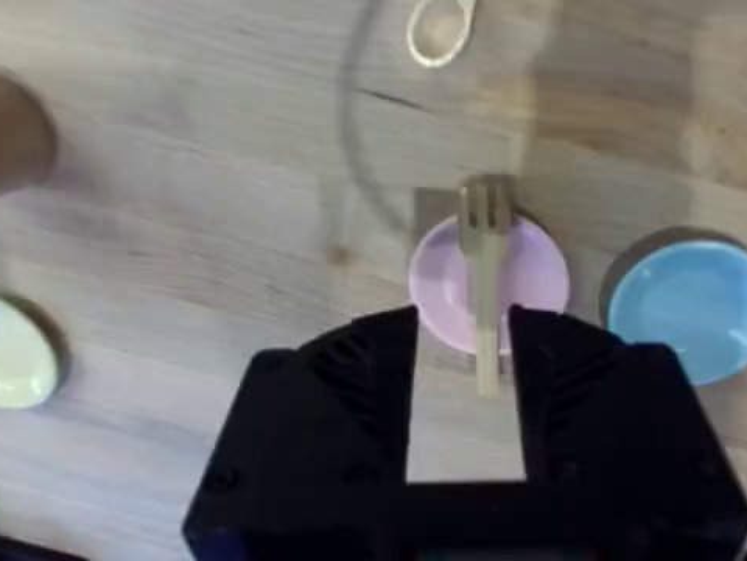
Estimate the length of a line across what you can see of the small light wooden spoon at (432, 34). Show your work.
Physical size ≈ 2.8 cm
Edges: (406, 34), (470, 34)
Apparent size = 470 − 406 = 64 px
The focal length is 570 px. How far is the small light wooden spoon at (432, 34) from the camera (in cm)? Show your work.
Depth = focal length × physical size / apparent size = 570 × 2.8 / 64 = 24.9 cm
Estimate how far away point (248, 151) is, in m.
0.28
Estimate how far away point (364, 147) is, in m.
0.27
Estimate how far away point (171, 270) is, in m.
0.31
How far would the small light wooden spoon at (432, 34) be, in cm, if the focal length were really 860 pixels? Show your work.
Depth = focal length × physical size / apparent size = 860 × 2.8 / 64 = 37.6 cm
